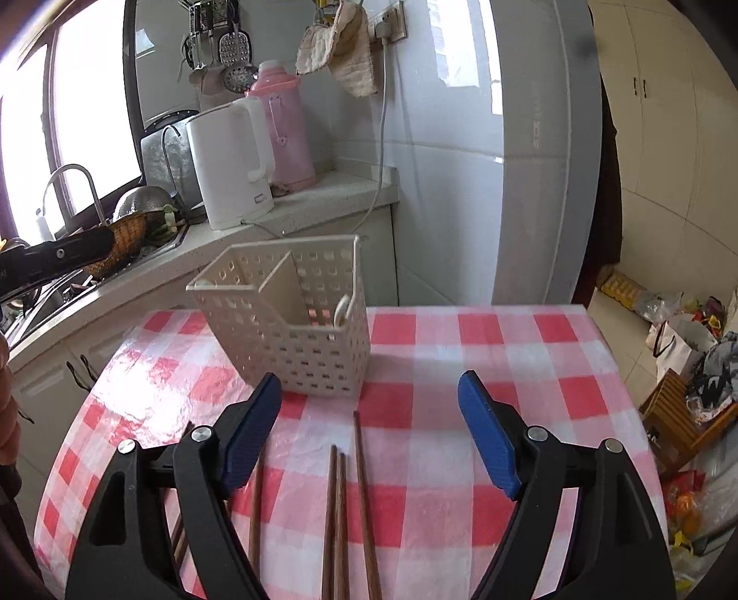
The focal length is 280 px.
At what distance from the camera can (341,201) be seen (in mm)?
548

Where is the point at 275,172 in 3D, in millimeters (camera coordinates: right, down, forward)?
(-232, -324, 616)

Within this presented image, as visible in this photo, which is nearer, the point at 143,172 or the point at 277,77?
the point at 277,77

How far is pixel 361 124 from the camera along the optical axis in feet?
1.978

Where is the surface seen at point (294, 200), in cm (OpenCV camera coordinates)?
(-17.0, -23.5, 59.2)

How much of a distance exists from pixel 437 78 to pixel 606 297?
184.1cm

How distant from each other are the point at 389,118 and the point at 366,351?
0.476 meters

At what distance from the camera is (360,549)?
16.3 cm

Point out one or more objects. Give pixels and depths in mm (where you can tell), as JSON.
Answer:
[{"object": "chopsticks", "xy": [339, 517], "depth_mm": 184}, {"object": "white basket", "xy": [295, 351], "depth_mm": 246}, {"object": "table", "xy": [461, 369]}]

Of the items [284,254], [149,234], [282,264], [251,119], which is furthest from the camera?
[149,234]

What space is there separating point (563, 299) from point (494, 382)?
1.248ft

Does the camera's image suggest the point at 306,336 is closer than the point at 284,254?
Yes

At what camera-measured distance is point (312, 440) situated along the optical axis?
0.824 feet

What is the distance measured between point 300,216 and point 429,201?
0.819ft

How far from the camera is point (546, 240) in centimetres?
44.4

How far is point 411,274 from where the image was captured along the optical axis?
2.244 ft

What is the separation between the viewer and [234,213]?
0.494m

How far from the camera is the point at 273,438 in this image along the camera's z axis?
0.833 feet
